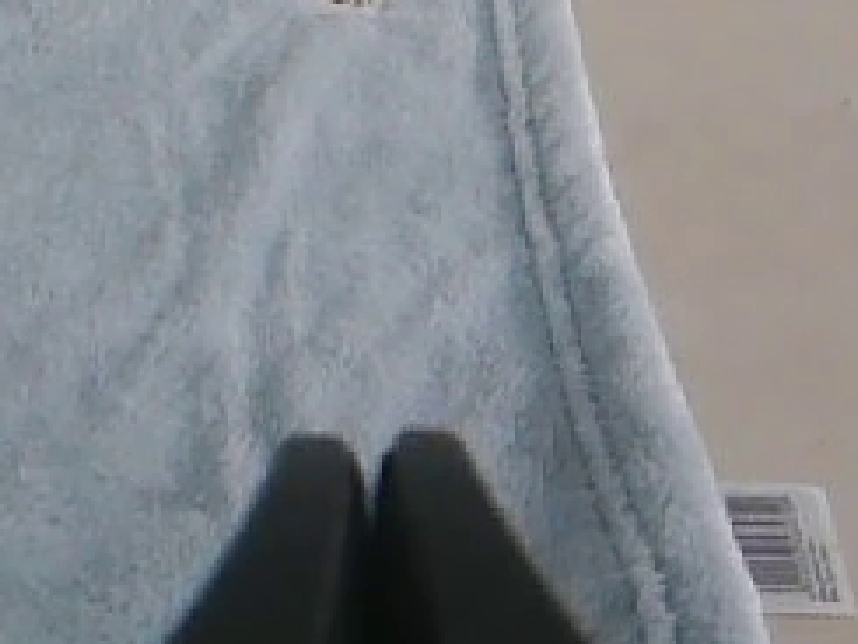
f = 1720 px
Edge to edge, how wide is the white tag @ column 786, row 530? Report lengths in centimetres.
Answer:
1.8 centimeters
